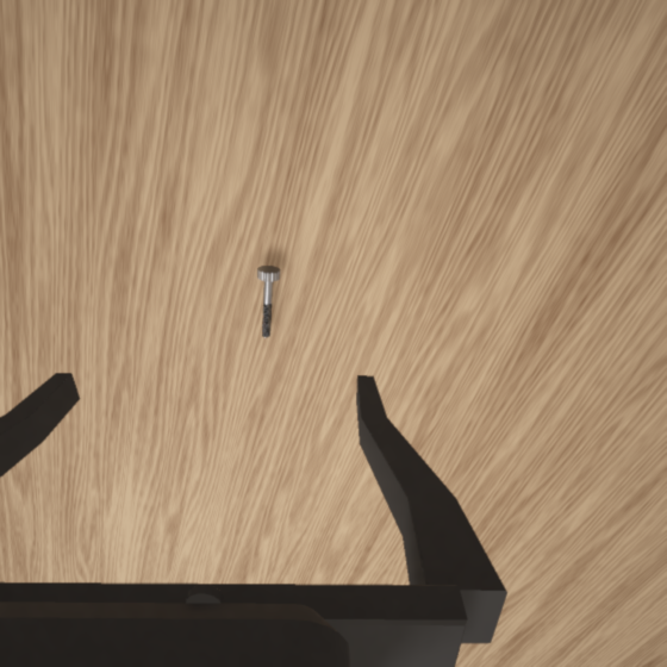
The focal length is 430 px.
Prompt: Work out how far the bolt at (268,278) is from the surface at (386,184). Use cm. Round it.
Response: 7 cm

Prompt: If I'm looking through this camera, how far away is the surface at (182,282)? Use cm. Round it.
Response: 24 cm

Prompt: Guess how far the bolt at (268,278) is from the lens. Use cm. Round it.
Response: 22 cm

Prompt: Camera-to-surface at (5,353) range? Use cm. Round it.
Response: 27 cm

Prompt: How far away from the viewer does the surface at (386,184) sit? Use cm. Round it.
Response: 20 cm

